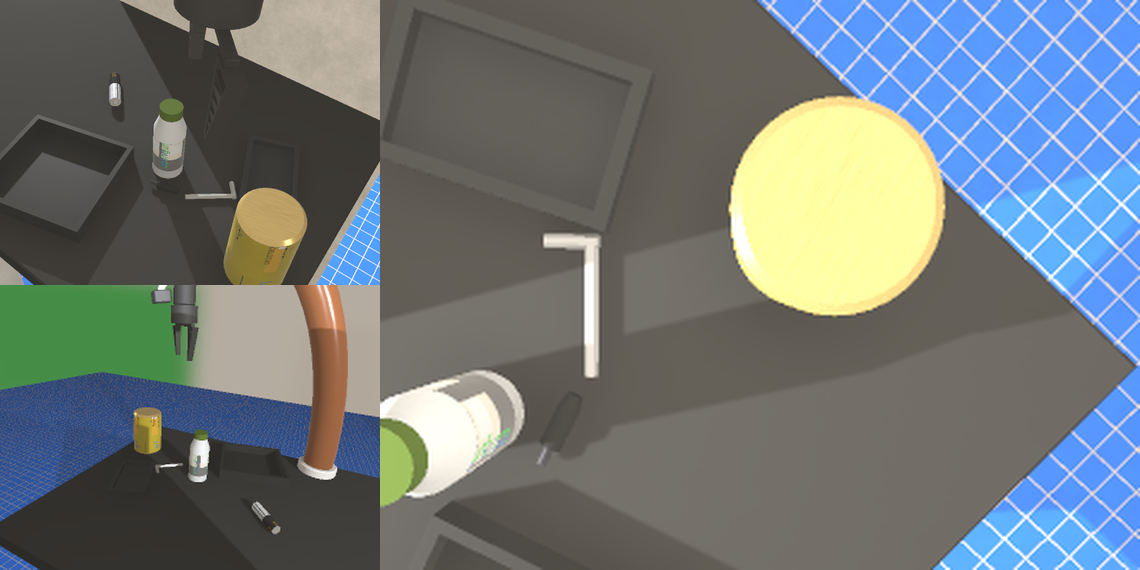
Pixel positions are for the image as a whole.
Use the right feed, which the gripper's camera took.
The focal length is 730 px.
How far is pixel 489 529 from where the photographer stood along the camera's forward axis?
1.141 feet

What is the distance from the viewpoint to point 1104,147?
1.273 metres

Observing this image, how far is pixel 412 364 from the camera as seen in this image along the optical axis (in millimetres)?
359

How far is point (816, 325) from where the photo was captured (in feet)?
1.199

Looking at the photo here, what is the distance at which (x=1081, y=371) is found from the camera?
14.54 inches

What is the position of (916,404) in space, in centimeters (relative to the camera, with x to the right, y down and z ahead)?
(7.9, 6.3, 36.7)

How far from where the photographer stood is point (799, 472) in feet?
1.197

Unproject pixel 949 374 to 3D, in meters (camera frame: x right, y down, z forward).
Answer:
(0.094, 0.047, 0.367)

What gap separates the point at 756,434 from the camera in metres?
0.364

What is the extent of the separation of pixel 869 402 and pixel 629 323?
0.128m

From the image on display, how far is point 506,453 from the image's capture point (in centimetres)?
36.0

